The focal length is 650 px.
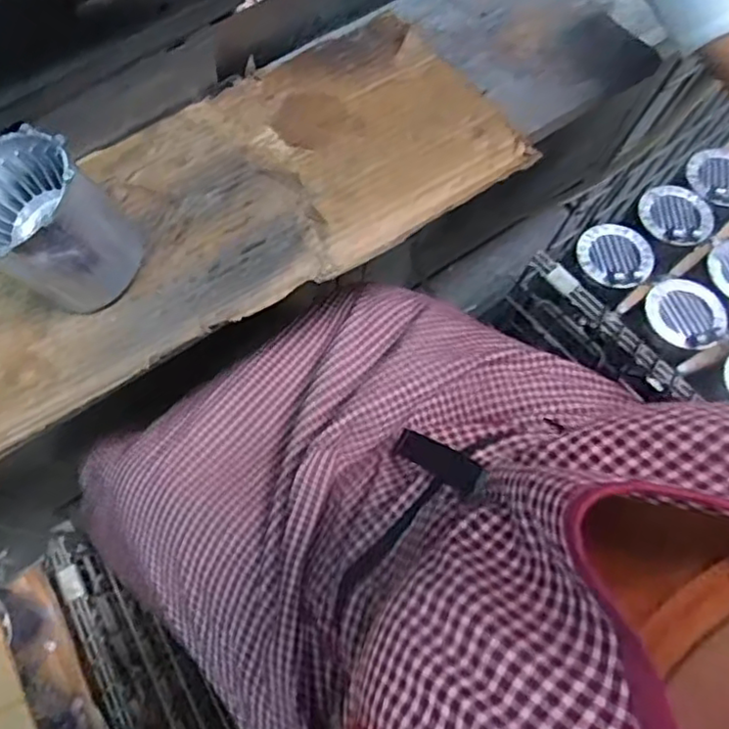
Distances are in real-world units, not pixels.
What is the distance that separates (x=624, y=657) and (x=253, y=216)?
1.249ft

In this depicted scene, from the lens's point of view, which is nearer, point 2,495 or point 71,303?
point 71,303

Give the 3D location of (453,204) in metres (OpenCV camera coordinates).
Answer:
(0.068, -0.130, 0.524)

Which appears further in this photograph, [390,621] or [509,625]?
[390,621]

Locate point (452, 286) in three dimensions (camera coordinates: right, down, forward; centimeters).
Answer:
(17.1, -16.8, 136.4)

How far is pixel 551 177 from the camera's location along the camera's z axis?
1225 mm

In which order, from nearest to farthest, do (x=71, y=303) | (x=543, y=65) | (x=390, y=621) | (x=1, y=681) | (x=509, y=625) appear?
(x=509, y=625)
(x=390, y=621)
(x=71, y=303)
(x=1, y=681)
(x=543, y=65)

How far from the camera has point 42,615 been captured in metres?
0.652

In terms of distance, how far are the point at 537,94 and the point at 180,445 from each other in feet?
1.563

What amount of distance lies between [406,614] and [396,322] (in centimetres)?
39.1

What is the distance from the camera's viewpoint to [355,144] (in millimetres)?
538

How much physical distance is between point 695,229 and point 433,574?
0.714m

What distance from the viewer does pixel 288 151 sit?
532 millimetres

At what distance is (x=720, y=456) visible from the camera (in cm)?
30.1

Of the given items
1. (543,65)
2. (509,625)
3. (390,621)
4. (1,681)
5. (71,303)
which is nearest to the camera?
(509,625)

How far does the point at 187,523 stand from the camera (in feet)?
1.995

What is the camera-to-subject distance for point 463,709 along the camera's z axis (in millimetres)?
254

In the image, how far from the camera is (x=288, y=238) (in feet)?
1.647

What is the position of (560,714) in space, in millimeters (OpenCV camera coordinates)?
(59, 109, 242)

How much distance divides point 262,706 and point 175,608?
12.1cm

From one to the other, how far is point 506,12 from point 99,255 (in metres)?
0.436

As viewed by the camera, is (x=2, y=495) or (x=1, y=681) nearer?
(x=1, y=681)

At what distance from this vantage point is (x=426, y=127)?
543 millimetres
